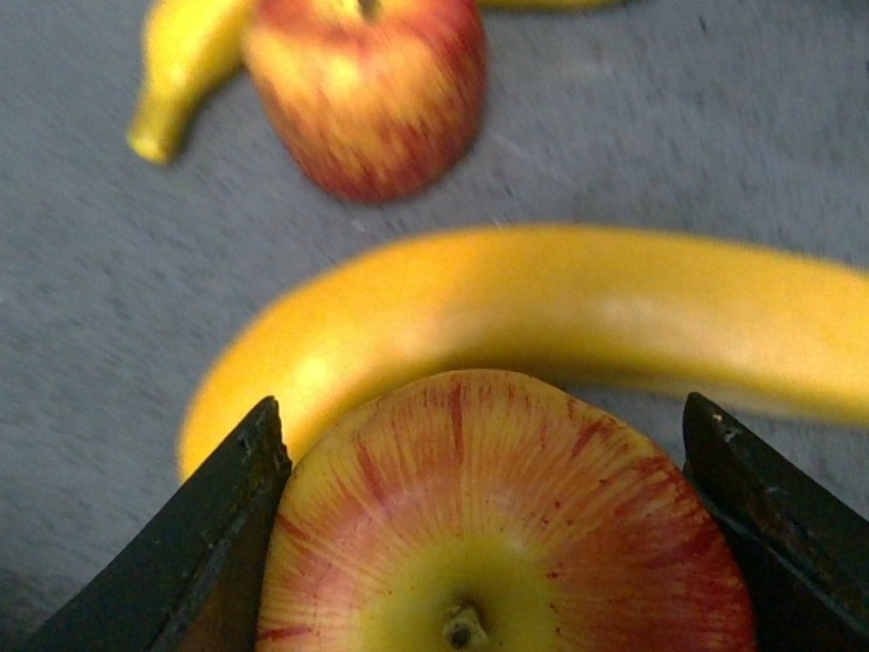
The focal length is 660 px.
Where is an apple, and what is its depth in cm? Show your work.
Location: (501, 524)
Edge pixels: (278, 512), (706, 512)
Size in the image = 706 - 278 = 428 px
True size ≈ 5.2 cm
Depth = focal length × true size / size in the image = 660 × 5.2 / 428 = 8.0 cm
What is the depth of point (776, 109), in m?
0.200
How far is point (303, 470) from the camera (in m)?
0.085
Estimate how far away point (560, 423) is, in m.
0.081
